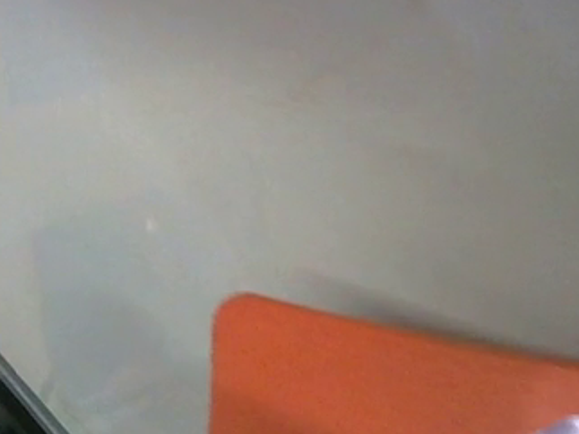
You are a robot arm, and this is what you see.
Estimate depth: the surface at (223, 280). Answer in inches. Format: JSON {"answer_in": 7.9}
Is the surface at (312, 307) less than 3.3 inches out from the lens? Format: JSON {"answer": false}
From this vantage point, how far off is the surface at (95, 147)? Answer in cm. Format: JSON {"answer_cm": 23.2}
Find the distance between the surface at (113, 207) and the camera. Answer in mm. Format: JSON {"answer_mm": 236}
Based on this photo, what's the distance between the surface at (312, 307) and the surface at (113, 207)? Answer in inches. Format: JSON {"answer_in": 3.7}
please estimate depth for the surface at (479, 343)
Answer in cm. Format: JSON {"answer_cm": 13.7}
